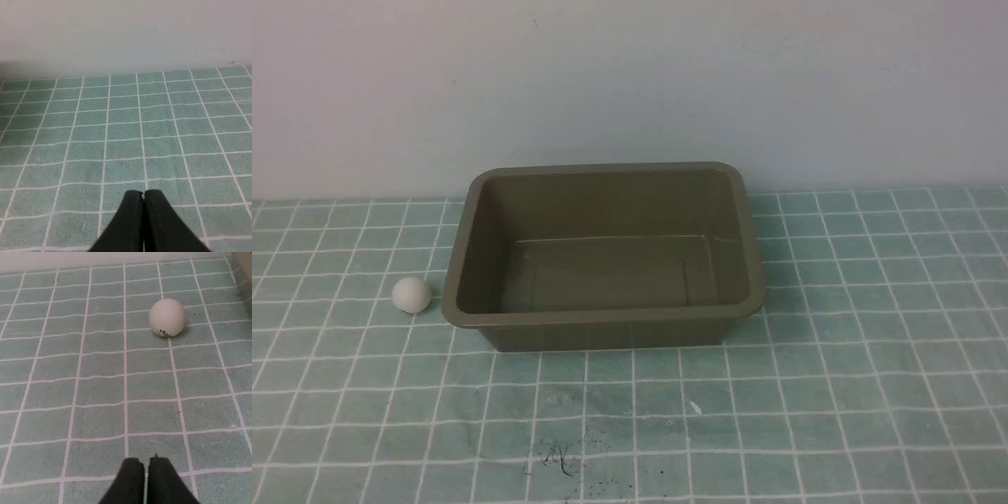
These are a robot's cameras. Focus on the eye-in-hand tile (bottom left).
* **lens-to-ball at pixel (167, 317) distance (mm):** 386
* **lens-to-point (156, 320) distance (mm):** 390
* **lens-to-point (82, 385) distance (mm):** 349
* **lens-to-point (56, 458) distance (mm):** 284
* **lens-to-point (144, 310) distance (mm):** 453
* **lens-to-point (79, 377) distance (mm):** 358
